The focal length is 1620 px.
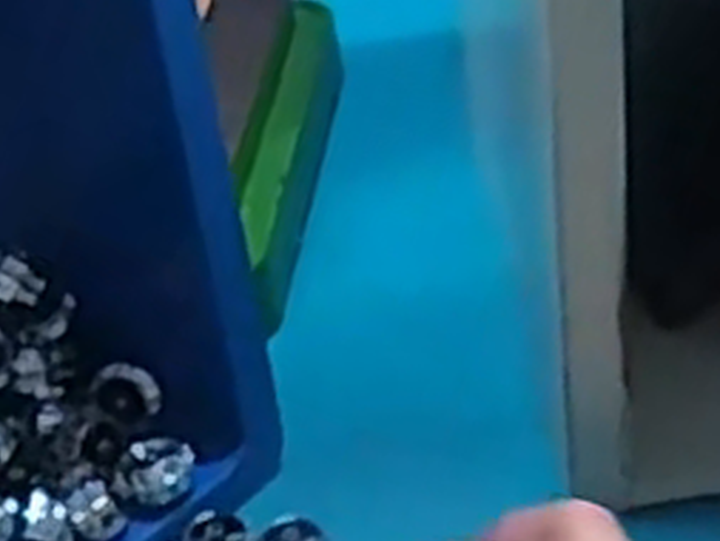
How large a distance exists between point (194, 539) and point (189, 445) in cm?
3.9

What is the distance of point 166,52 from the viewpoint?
49.1 cm

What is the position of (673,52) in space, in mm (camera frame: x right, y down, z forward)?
(164, -114, 837)

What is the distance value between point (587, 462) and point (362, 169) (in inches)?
10.35

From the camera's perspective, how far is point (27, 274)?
583mm

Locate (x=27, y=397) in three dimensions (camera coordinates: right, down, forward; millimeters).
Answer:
(-114, 43, 569)

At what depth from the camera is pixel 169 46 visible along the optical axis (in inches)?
19.33

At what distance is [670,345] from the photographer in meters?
0.611

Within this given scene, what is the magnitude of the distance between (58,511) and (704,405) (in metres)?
0.226

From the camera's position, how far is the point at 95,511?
537 millimetres

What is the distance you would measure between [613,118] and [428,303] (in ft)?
0.734

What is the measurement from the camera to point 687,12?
2.702ft

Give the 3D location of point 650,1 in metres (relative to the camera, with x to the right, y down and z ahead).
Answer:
(0.150, -0.139, 0.825)

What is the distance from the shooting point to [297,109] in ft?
2.393

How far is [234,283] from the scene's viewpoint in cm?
54.3

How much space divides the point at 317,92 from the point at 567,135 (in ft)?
1.003

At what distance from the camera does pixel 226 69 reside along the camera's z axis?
71.5 centimetres

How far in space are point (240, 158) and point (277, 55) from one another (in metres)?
0.086
